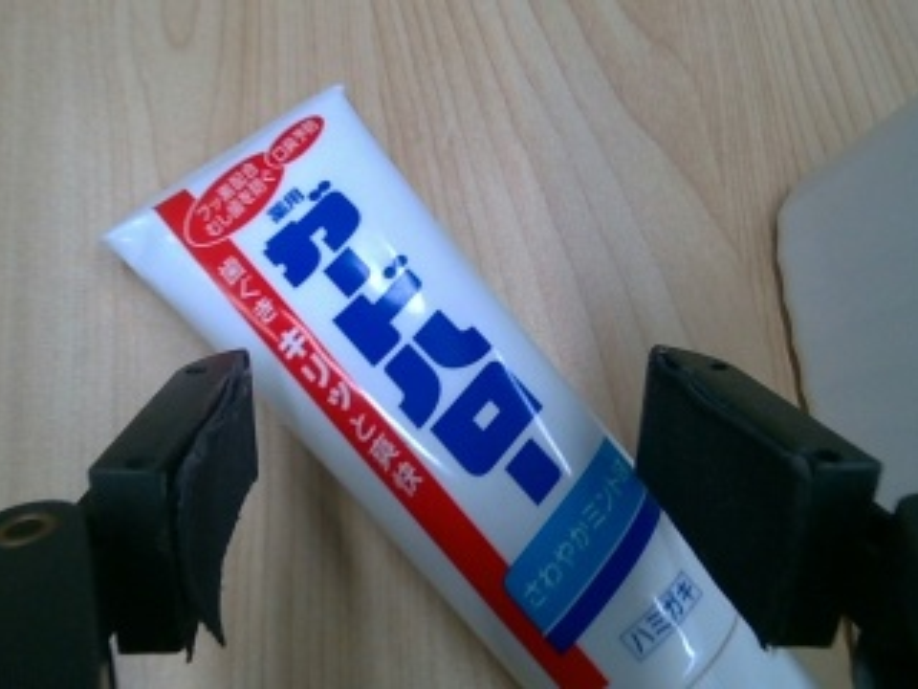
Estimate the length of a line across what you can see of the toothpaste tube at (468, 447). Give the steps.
Real size ≈ 4.0 cm
Opposite edges: (379, 518), (557, 377)
Size in pixels = √((557 − 379)² + (518 − 377)²) = 227 px
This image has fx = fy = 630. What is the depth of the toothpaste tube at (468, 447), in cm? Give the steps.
Depth = focal length × real size ÷ size in pixels = 630 × 4.0 ÷ 227 = 11.1 cm
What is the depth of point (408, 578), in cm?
12.6
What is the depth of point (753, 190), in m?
0.162
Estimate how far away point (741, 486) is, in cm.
7.3
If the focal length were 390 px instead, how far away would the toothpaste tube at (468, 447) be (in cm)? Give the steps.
Depth = focal length × real size ÷ size in pixels = 390 × 4.0 ÷ 227 = 6.9 cm
